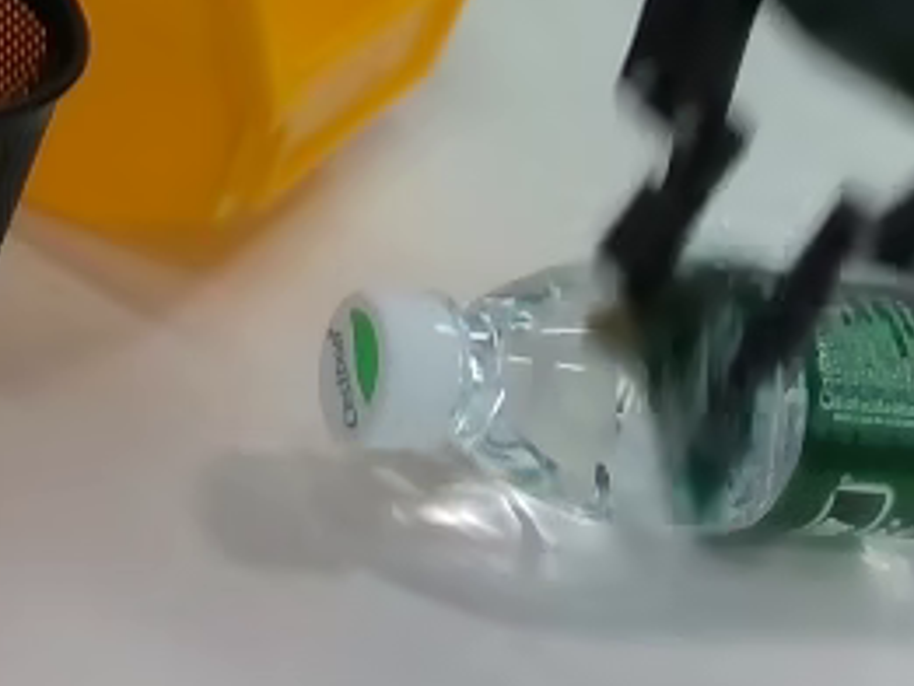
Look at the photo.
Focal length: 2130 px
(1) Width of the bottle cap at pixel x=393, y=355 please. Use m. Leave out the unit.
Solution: 0.03
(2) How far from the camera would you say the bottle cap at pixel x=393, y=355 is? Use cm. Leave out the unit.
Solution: 42
